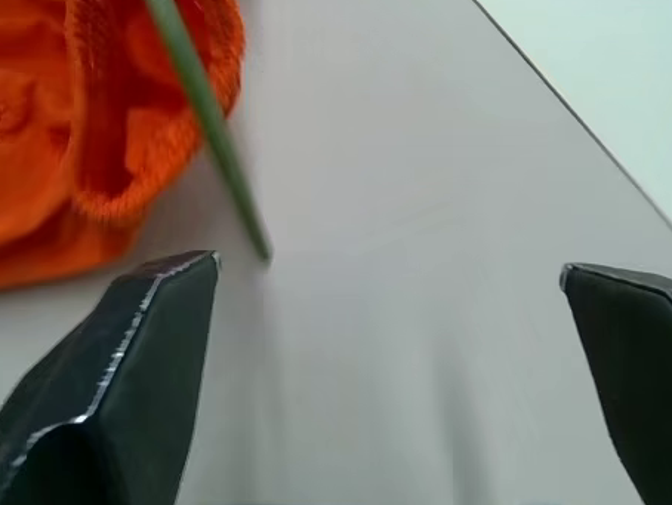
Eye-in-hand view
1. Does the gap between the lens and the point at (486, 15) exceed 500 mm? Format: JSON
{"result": false}
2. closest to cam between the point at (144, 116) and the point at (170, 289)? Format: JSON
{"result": "point at (170, 289)"}
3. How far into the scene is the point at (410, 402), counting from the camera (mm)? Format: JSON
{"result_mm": 183}
